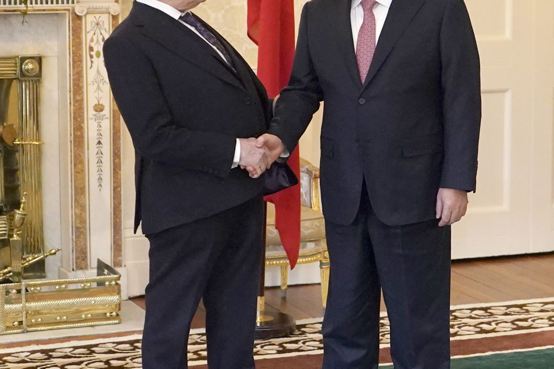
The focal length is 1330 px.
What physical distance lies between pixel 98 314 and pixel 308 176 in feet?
4.37

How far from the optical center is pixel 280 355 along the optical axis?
195 inches

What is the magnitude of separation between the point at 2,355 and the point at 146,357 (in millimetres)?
1538

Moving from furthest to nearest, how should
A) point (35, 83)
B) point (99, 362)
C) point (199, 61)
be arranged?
point (35, 83) → point (99, 362) → point (199, 61)

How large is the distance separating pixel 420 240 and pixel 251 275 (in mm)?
484

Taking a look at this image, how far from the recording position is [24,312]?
532 cm

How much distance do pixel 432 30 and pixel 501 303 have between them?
2.39 meters

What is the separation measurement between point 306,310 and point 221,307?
6.60 feet

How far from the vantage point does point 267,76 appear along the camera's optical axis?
5070mm

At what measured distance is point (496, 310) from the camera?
18.2 ft

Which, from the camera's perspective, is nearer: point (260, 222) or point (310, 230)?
point (260, 222)

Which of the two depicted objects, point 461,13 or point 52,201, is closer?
point 461,13

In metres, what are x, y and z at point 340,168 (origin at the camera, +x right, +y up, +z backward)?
(0.17, 0.04, -3.62)

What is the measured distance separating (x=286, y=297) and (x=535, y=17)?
1930mm

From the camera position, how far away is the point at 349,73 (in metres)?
3.59

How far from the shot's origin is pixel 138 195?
12.1ft

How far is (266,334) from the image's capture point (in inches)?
206

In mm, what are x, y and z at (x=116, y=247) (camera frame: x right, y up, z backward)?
(-703, -275, -5940)

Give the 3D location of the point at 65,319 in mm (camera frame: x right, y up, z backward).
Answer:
(-834, -533, -5381)

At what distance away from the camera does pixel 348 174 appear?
3.60m

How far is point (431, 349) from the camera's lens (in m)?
3.64

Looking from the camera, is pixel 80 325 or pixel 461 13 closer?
pixel 461 13

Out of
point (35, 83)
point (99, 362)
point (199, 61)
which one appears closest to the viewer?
point (199, 61)
